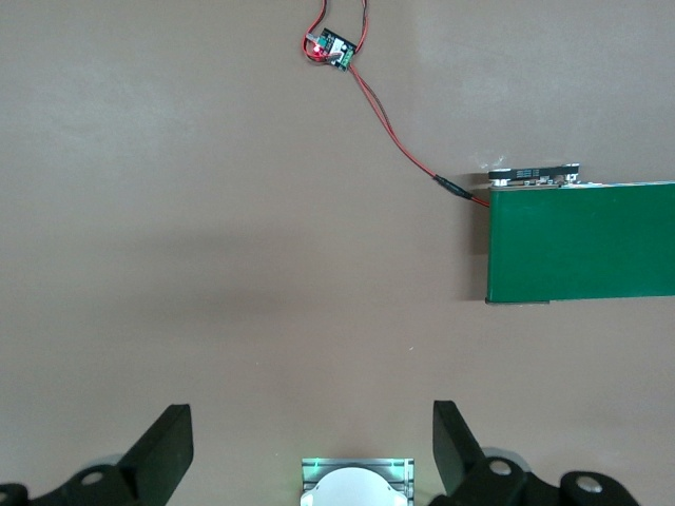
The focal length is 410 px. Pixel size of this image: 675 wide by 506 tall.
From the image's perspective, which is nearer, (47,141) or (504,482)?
(504,482)

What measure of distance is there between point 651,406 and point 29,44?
1.068 metres

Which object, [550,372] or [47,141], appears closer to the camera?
[47,141]

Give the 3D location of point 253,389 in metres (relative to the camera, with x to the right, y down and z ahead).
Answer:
(-0.145, 0.219, 0.678)

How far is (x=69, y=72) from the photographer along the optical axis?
56.1cm

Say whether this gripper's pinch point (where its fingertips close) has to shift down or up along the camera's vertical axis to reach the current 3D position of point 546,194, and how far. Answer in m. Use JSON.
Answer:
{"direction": "up", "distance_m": 0.141}

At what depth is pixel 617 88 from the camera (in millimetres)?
534

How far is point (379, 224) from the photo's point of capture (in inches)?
23.48

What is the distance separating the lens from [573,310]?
61.6 cm

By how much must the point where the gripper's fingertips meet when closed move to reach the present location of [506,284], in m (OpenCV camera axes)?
(0.229, -0.027, 0.373)

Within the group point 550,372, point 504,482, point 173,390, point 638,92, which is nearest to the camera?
point 504,482

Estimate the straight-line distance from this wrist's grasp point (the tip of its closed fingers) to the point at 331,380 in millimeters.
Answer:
521

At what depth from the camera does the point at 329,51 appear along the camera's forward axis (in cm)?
53.1

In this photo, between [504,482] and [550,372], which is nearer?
[504,482]

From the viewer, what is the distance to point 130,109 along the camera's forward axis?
57.1cm

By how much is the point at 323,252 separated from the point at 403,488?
17.72 inches

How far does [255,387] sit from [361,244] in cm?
30.0

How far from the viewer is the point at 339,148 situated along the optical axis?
0.572 metres

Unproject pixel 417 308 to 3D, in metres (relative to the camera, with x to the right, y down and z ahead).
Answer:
(0.117, 0.078, 0.627)

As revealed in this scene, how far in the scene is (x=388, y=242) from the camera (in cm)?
60.3

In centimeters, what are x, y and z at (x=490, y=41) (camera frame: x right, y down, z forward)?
(19.5, -28.1, 52.7)

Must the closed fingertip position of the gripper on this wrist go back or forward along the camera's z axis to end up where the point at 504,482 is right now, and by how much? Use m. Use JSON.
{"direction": "back", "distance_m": 0.066}

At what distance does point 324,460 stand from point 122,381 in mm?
370

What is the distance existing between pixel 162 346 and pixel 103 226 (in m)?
0.211

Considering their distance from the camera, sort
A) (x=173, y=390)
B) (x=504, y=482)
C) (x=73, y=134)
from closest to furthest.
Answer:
(x=504, y=482)
(x=73, y=134)
(x=173, y=390)

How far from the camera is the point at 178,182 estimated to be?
595 millimetres

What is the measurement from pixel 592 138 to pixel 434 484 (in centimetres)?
60.9
